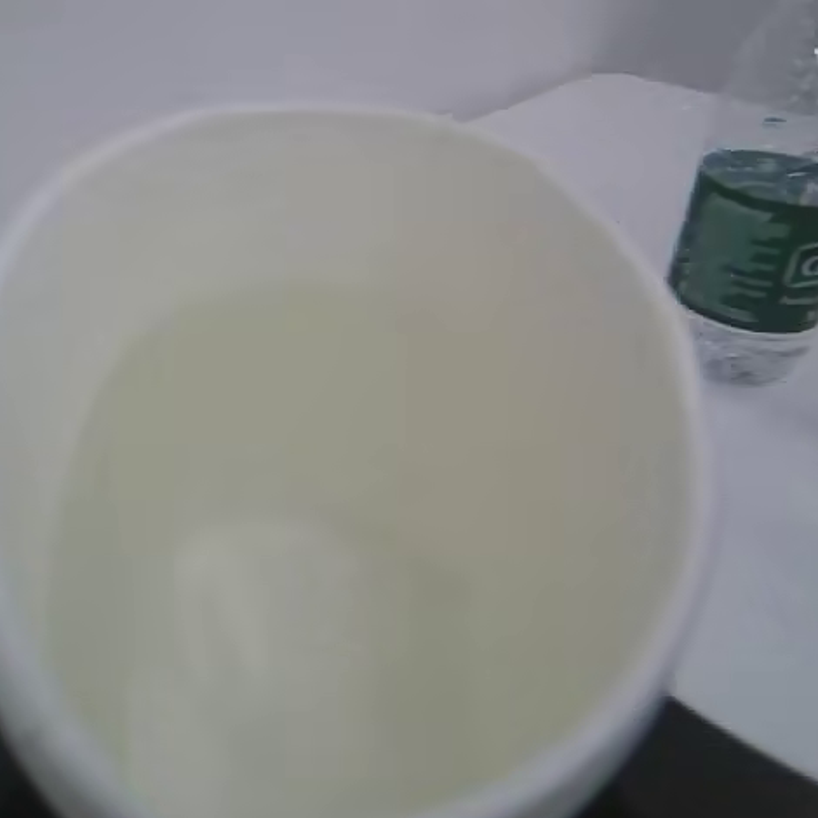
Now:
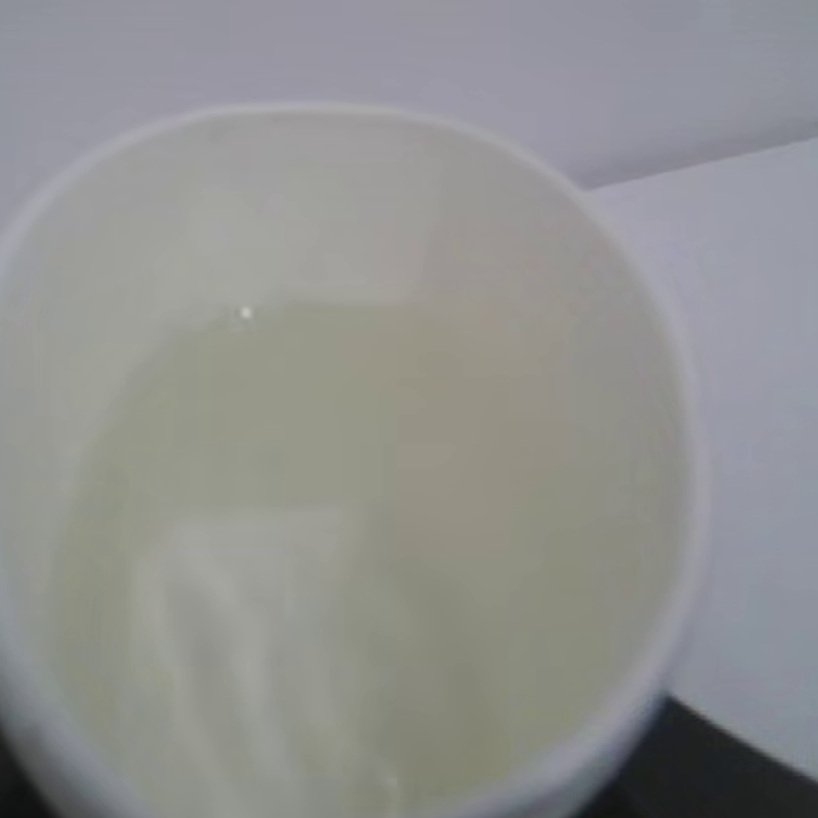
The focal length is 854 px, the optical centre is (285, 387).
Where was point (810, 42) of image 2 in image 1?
[308, 84]
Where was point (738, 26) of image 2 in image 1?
[231, 79]
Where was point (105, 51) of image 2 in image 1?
out of view
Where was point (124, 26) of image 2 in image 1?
out of view
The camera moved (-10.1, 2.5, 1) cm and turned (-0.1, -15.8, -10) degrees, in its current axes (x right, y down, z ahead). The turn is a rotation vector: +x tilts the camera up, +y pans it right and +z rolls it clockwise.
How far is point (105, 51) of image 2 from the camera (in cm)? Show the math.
In image 1: out of view, so can't triangulate
Estimated depth ≈ 31.4 cm
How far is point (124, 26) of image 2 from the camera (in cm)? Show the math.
In image 1: out of view, so can't triangulate
Estimated depth ≈ 31.1 cm
